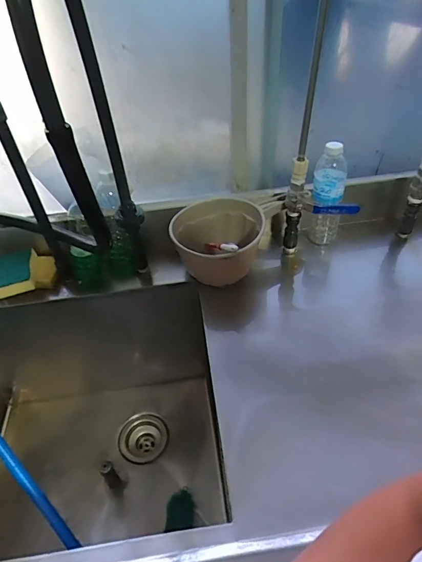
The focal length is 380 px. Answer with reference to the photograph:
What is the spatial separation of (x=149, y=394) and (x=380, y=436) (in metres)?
0.59

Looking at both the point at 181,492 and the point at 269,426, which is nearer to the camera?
the point at 269,426

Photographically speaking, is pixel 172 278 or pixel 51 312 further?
pixel 51 312

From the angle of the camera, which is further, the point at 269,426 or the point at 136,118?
the point at 136,118

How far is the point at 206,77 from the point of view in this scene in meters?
0.72

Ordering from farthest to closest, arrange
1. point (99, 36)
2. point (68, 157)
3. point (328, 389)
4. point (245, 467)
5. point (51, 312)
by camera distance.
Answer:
point (51, 312)
point (99, 36)
point (328, 389)
point (245, 467)
point (68, 157)

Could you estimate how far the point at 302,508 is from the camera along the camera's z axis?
0.48 m

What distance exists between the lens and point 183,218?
795mm

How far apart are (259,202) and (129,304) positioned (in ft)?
1.28

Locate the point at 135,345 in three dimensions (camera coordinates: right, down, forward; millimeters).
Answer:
(-191, 162, 968)

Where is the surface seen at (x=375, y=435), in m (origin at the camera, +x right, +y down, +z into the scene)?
(0.230, 0.217, 0.536)

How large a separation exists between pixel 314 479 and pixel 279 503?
0.182ft

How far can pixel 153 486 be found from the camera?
849 millimetres

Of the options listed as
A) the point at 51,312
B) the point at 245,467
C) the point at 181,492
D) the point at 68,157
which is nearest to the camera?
the point at 68,157

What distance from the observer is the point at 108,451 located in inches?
35.08

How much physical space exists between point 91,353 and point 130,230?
0.40 metres

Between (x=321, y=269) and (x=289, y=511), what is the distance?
1.683ft

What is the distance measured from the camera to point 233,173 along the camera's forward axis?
848mm

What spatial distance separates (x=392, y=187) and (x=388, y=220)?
0.08 m

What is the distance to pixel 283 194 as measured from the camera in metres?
0.74

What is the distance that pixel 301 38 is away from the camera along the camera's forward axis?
64.2 cm

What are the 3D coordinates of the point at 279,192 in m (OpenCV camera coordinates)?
(0.137, -0.178, 0.771)

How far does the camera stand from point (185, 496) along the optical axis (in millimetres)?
796
